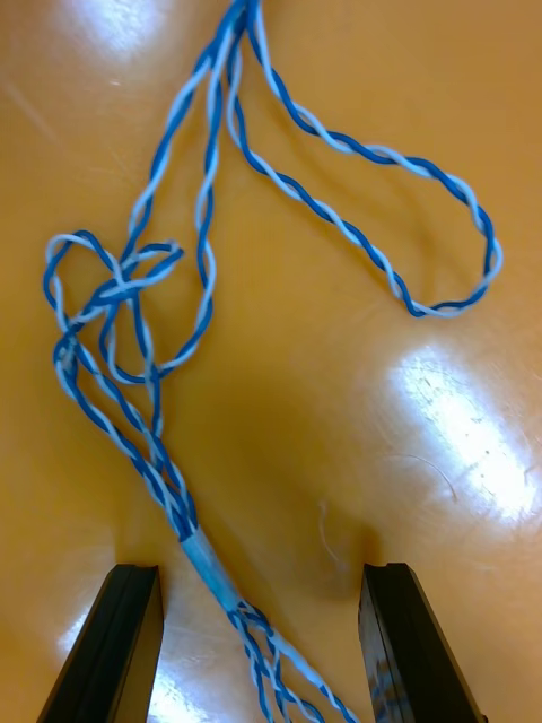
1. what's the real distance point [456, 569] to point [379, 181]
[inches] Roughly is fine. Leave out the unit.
4
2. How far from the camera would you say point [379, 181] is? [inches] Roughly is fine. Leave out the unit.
3
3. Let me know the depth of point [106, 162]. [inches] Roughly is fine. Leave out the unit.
3
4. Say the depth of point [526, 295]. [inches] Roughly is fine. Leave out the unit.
4
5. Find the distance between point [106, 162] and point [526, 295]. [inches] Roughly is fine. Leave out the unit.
3
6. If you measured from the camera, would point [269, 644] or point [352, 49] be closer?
point [352, 49]
